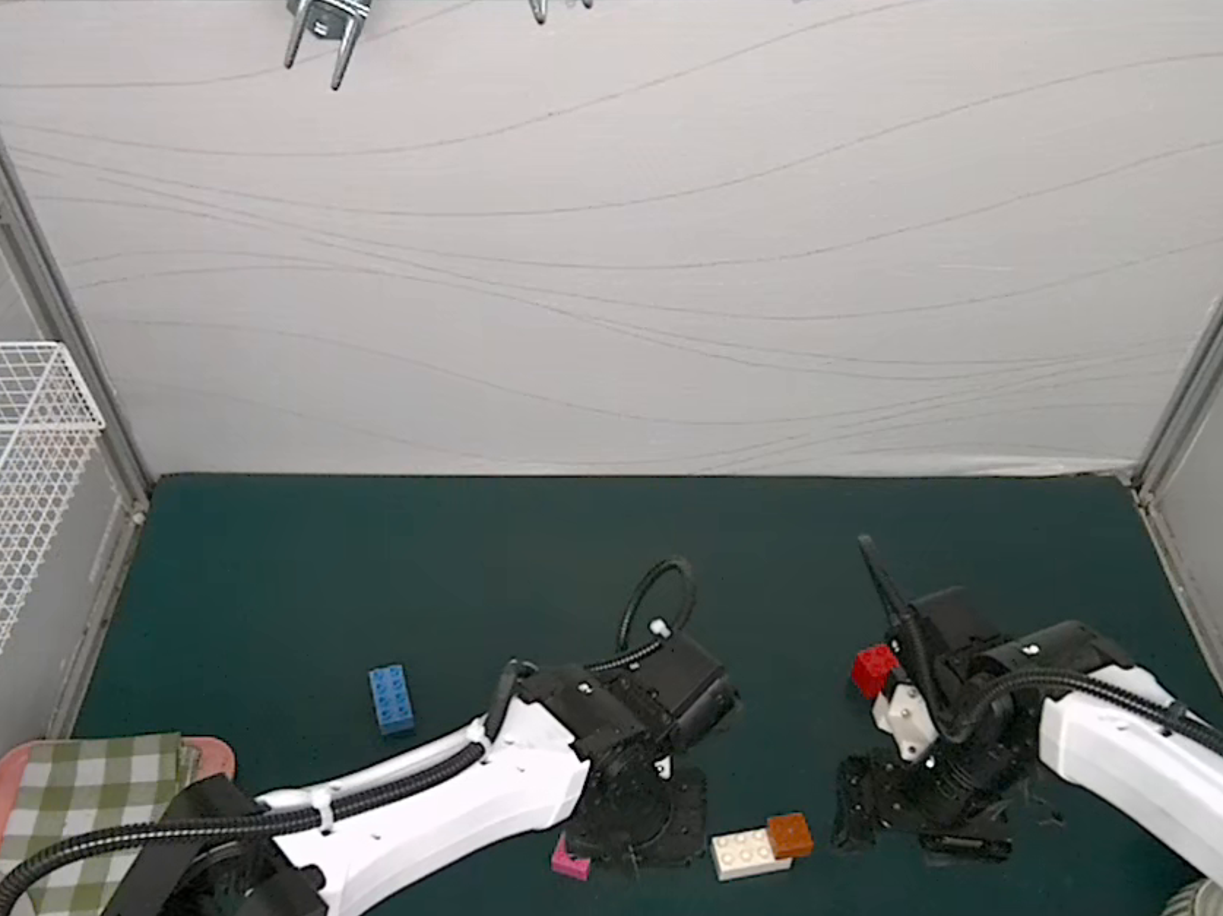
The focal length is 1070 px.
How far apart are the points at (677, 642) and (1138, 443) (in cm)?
82.0
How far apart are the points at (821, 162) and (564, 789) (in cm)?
66.4
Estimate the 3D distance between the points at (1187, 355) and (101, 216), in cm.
111.3
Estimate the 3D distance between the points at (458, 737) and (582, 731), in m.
0.076
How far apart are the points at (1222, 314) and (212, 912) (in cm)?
110.2
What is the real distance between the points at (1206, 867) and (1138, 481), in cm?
85.3
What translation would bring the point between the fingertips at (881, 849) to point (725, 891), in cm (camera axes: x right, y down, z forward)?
-11.6, 5.5, 7.3
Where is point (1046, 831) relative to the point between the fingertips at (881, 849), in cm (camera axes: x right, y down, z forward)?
6.5, -5.2, -16.0
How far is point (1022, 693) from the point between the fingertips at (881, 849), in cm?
28.3
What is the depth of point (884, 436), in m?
1.237
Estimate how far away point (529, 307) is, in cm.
111.0
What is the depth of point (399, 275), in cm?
107.3
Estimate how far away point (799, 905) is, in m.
0.920
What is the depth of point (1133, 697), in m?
0.572
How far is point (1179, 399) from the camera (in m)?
1.181
